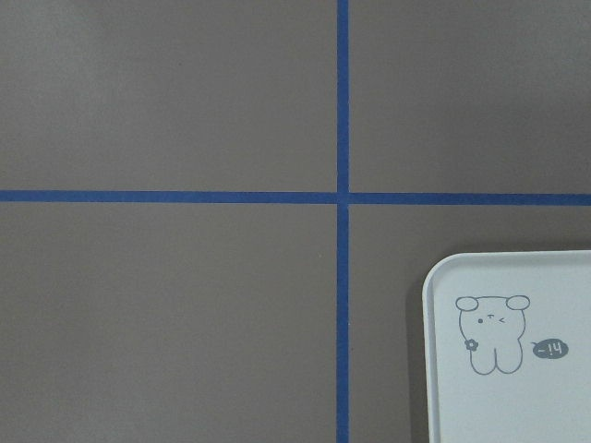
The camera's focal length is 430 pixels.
- pixel [58, 257] z distance from camera: 36.9 cm.
- pixel [272, 386] distance from lens: 35.3 cm.
- pixel [270, 172] depth from viewpoint: 36.8 cm.
- lens-to-pixel [169, 281] distance: 36.4 cm.
- depth of pixel [71, 403]: 35.8 cm.
